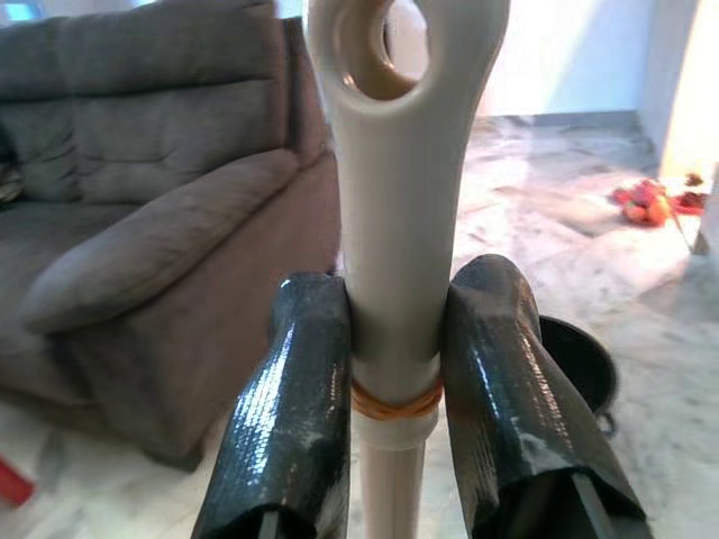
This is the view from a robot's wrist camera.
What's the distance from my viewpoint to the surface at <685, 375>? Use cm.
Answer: It's 107.0 centimeters away.
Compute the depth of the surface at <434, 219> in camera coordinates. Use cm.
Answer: It's about 7.7 centimeters away.
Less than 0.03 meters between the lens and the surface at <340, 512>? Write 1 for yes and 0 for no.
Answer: 0
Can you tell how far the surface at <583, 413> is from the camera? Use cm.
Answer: It's about 6.8 centimeters away.
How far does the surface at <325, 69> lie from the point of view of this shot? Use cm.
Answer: I'd estimate 6.8 centimeters.
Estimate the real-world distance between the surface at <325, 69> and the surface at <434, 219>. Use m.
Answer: roughly 0.029 meters
